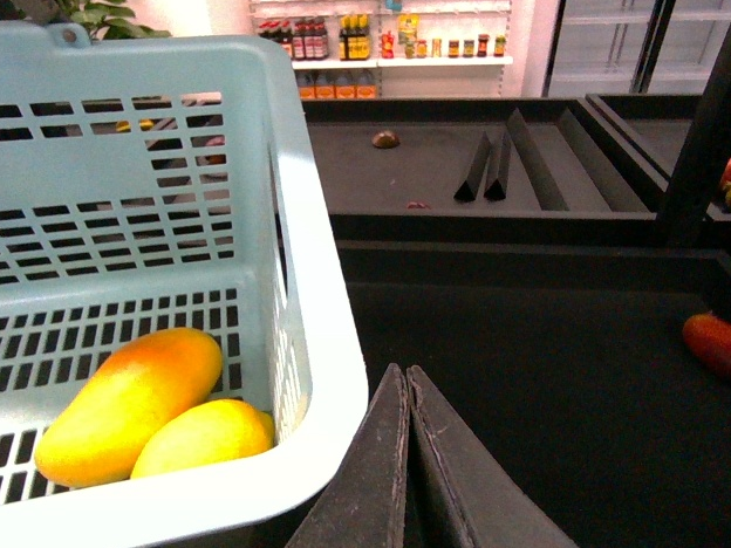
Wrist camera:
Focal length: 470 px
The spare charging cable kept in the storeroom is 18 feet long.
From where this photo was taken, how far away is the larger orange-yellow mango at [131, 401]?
Approximately 28.1 centimeters.
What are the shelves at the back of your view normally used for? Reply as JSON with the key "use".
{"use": "holding and displaying items such as bottles and jars"}
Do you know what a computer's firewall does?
A firewall monitors network traffic and blocks connections that its rules don't allow.
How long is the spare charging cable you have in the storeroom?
18 feet
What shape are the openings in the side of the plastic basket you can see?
They are small rectangular slots with rounded corners.
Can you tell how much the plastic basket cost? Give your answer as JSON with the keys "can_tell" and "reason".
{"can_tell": false, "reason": "the photo doesn't show what the basket cost"}
